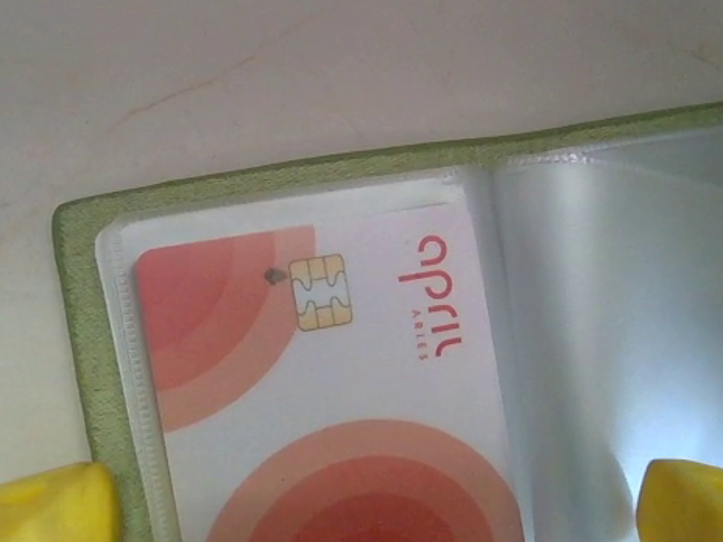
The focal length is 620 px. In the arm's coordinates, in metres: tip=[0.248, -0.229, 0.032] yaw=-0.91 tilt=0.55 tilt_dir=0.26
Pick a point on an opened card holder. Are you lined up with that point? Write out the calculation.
Opened card holder: pixel (78, 298)
Going straight down, the gripper lands at: (368, 481)
Error right in the picture: about -0.046 m
Error up in the picture: about 0.031 m
Picture right, in the arm's axes = (cos(yaw), sin(yaw)) = (cos(-0.91), sin(-0.91)) = (0.614, -0.790)
Picture up, in the arm's axes = (-sin(yaw), cos(yaw)) = (0.790, 0.614)
Move = error right * picture right + error up * picture up = -0.046 * (0.614, -0.790) + 0.031 * (0.790, 0.614) = (-0.004, 0.055) m
Goal = tip + move = (0.248, -0.229) + (-0.004, 0.055) = (0.244, -0.174) m
Distance to move = sqrt((-0.004)^2 + 0.055^2) = 0.055 m
Lined up (within 0.02 m)? 0.055 >= 0.02, so no
